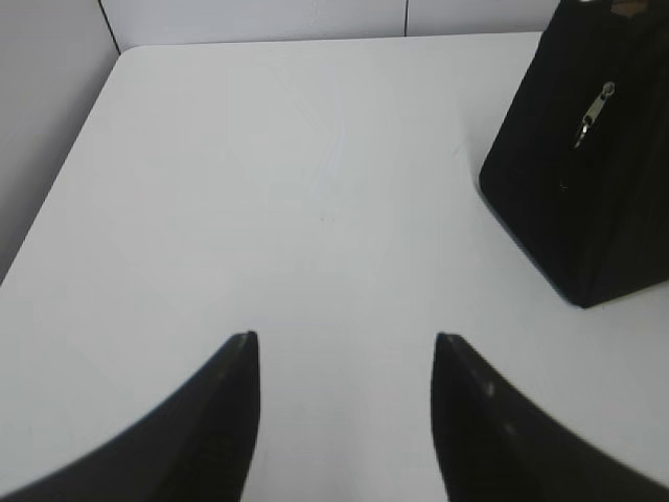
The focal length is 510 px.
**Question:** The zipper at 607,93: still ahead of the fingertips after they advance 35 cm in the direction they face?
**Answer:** No.

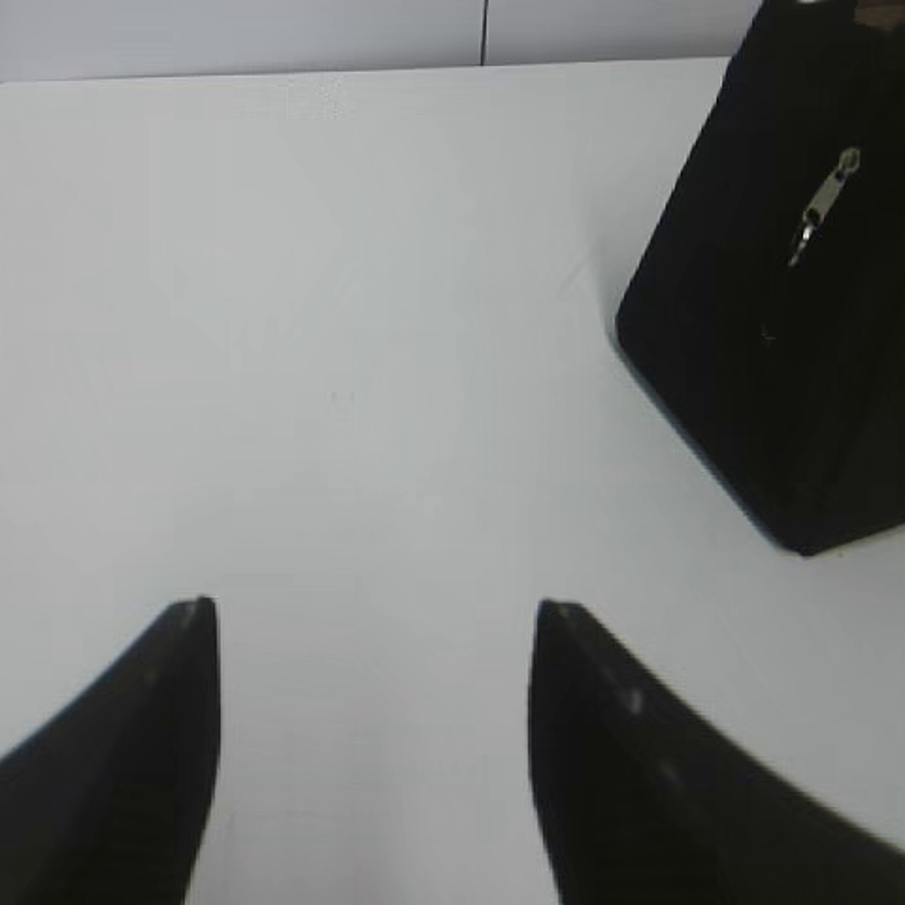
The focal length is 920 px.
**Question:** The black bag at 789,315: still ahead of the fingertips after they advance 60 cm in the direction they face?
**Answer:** No.

